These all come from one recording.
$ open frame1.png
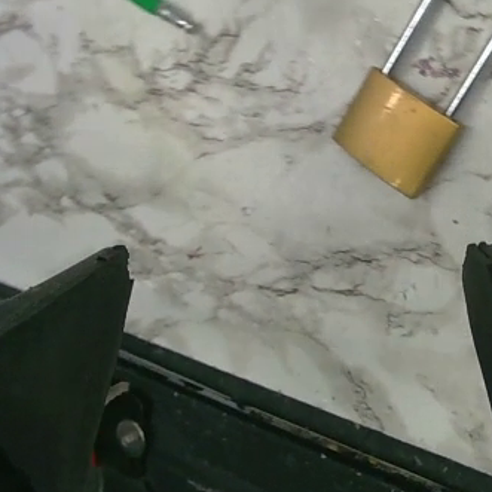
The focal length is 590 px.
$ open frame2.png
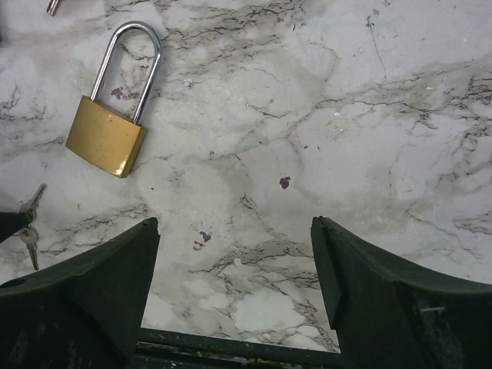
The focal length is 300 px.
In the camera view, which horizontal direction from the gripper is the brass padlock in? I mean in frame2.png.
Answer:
left
